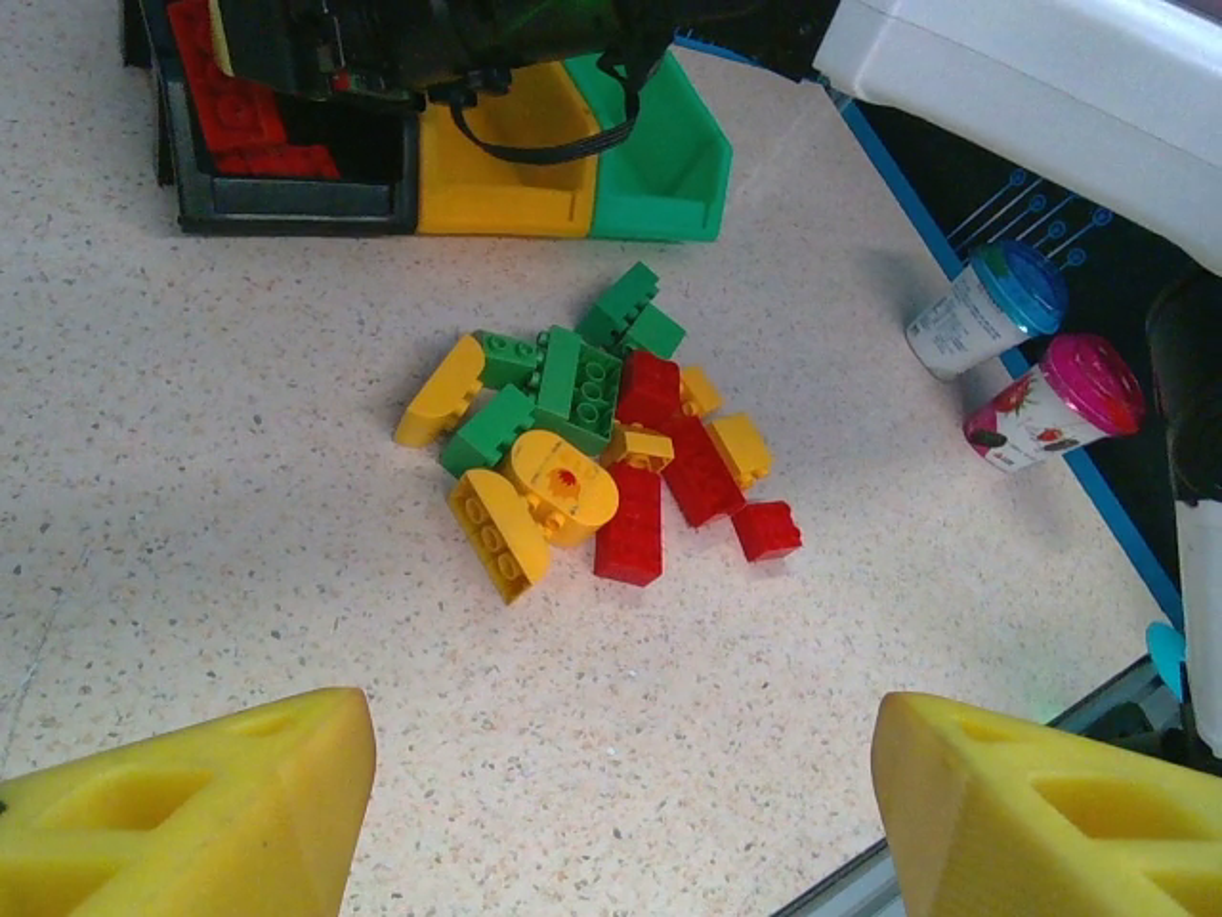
> Would a person carrying the red lego at pixel [770, 535] over to the yellow bin at pixel [472, 191] have to move it toward the right or the left side of the photo?
left
> Does the red lego at pixel [770, 535] measure less than 69mm in width? Return a boolean.
true
> Compared to the yellow bin at pixel [472, 191], which way vertically is the red lego at pixel [770, 535] in the image, down or up?
down
